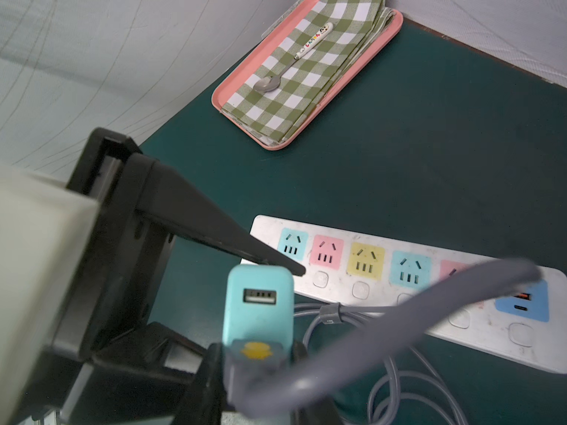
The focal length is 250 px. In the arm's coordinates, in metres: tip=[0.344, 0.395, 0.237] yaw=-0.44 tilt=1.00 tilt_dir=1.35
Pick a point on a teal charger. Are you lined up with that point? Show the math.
Teal charger: at (259, 286)
Where the gripper would land if it went straight down: (254, 359)
Error right in the picture ≈ 0.007 m
Error up in the picture ≈ 0.022 m
Picture right, in the arm's axes = (cos(yaw), sin(yaw)) = (cos(-0.44), sin(-0.44)) = (0.905, -0.426)
Picture up, in the arm's axes = (-sin(yaw), cos(yaw)) = (0.426, 0.905)
Move = error right · picture right + error up · picture up = 0.007 · (0.905, -0.426) + 0.022 · (0.426, 0.905) = (0.016, 0.017) m
Target = tip + move = (0.344, 0.395) + (0.016, 0.017) = (0.360, 0.412) m
Length of the move = √(0.016² + 0.017²) = 0.023 m
Lined up (within 0.02 m)? 0.023 ≥ 0.02, so no
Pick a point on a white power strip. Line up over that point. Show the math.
White power strip: at (363, 269)
Where the gripper would land if it went straight down: (254, 359)
Error right in the picture ≈ 0.061 m
Error up in the picture ≈ 0.084 m
Picture right, in the arm's axes = (cos(yaw), sin(yaw)) = (cos(-0.44), sin(-0.44)) = (0.905, -0.426)
Picture up, in the arm's axes = (-sin(yaw), cos(yaw)) = (0.426, 0.905)
Move = error right · picture right + error up · picture up = 0.061 · (0.905, -0.426) + 0.084 · (0.426, 0.905) = (0.091, 0.050) m
Target = tip + move = (0.344, 0.395) + (0.091, 0.050) = (0.435, 0.445) m
Length of the move = √(0.091² + 0.050²) = 0.104 m
Lined up before the move (within 0.02 m)? 0.104 ≥ 0.02, so no
